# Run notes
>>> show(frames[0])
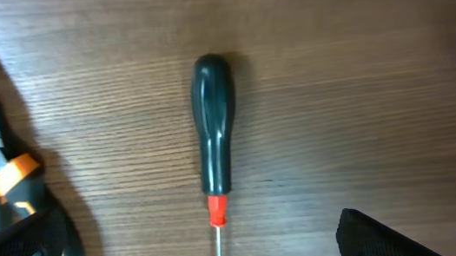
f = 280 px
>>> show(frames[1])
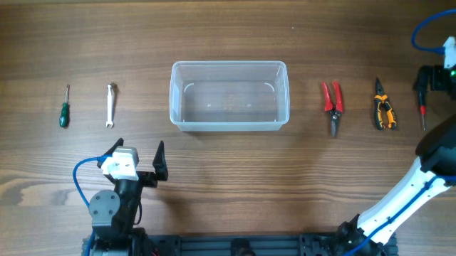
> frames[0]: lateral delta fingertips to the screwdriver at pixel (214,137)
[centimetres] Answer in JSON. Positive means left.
{"left_cm": -0.6}
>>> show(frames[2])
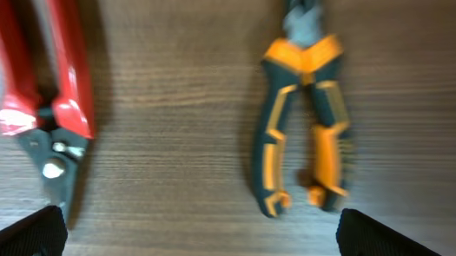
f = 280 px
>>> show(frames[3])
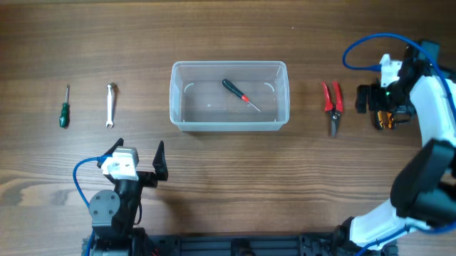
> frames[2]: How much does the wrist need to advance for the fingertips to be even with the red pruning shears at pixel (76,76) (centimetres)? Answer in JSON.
{"answer_cm": 7.1}
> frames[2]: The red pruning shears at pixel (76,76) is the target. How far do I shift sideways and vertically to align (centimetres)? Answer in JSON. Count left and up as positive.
{"left_cm": 6.7, "up_cm": 3.0}
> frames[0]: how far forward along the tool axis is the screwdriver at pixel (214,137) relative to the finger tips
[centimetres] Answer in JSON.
{"answer_cm": 5.9}
